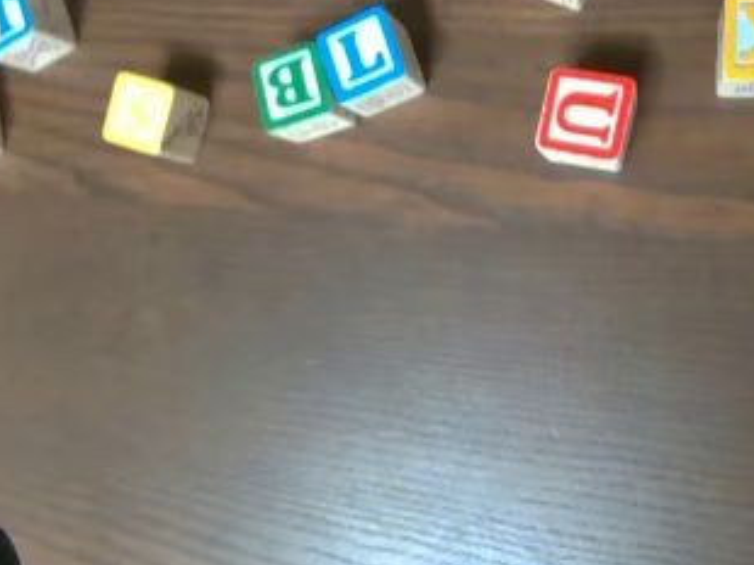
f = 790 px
Operator: Suppose the red-faced block at (589, 98) gets bumped rightward in the photo. Does that move it toward the centre?
Robot: No
Operator: In a left-right mirrored copy of this photo, which side shows the red-faced block at (589, 98), left or right?
Robot: Left
